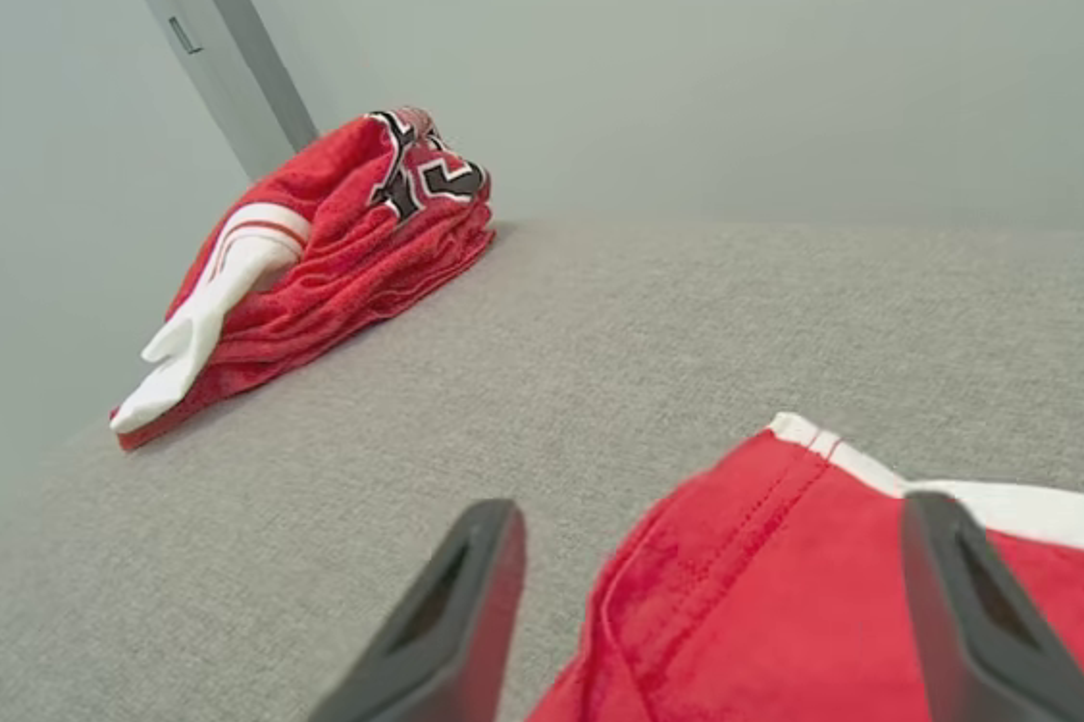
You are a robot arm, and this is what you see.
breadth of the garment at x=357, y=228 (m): 0.077
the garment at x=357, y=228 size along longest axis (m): 0.185
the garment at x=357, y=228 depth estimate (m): 0.458
